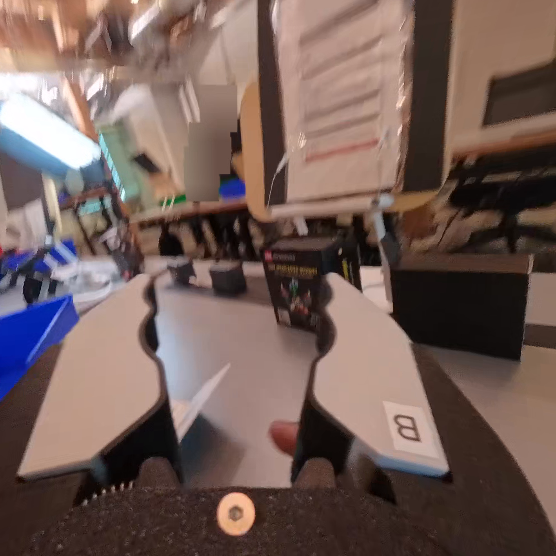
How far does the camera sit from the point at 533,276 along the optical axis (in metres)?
0.51

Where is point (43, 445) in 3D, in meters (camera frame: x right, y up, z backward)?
(-0.047, -0.034, -0.056)

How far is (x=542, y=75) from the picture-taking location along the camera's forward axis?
1.94 m

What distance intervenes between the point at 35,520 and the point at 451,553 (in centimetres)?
6.5

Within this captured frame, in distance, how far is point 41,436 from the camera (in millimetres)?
57

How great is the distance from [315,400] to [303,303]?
39.3 centimetres

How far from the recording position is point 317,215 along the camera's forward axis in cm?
52.6

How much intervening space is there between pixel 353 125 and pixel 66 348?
47.7cm

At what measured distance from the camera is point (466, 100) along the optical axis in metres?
4.07

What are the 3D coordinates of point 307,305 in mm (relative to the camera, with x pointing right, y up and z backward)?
(38, -43, -461)

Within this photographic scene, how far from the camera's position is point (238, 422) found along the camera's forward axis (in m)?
0.34

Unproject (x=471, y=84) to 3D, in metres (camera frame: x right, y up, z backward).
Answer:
(2.125, 2.150, -4.007)

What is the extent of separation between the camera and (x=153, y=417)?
0.07 m

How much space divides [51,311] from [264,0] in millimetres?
662

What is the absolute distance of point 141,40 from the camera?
4.17 meters

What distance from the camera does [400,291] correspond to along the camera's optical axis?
0.39m
